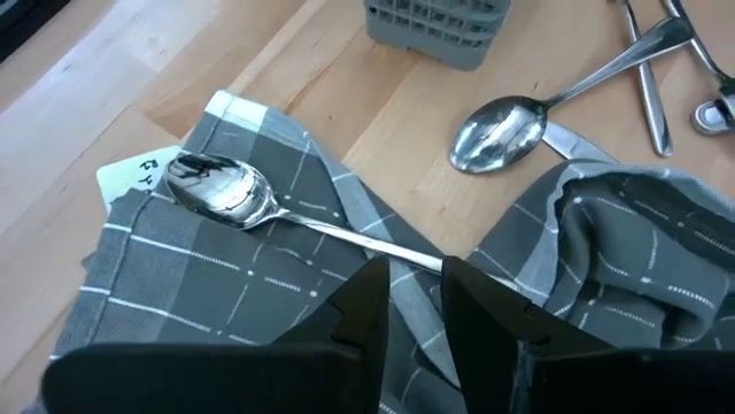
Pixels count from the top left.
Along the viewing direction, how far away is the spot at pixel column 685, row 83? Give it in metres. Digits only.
0.239
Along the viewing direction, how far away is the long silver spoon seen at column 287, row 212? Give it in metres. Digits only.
0.213
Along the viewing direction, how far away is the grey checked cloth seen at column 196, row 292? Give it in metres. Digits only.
0.177
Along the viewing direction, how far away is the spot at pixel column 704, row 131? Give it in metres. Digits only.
0.226
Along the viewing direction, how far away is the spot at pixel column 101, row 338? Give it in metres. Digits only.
0.169
